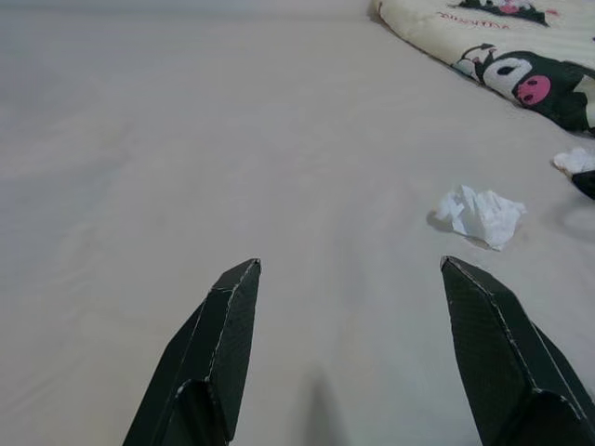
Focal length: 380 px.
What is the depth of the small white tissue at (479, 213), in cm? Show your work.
True span ≈ 5.3 cm
Endpoints: (444, 198), (514, 229)
Span in the image = √((514 − 444)² + (229 − 198)²) = 77 px
Distance from the camera = focal length × true span / span in the image = 380 × 5.3 / 77 = 26.2 cm
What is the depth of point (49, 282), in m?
0.22
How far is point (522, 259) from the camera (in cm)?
25.6
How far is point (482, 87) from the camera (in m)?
0.55
